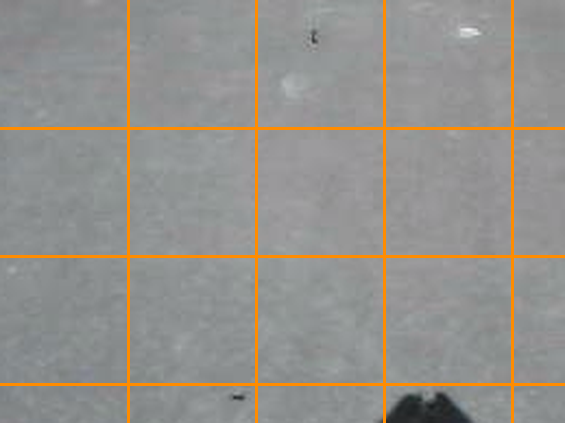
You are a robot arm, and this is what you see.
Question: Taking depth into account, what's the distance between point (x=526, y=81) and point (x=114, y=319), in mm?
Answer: Looks like 224 mm.

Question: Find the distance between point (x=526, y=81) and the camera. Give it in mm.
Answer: The depth is 442 mm.

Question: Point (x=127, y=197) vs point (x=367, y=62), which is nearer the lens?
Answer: The nearer one is point (x=127, y=197).

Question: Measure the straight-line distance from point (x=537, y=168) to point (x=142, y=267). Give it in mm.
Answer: Best guess: 156 mm.

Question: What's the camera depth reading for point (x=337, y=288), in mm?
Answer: It's about 327 mm away.

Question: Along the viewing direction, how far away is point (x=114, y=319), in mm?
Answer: 320 mm or so.

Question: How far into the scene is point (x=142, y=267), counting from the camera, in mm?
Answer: That's 340 mm.

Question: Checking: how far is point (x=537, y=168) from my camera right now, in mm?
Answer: Close to 381 mm.

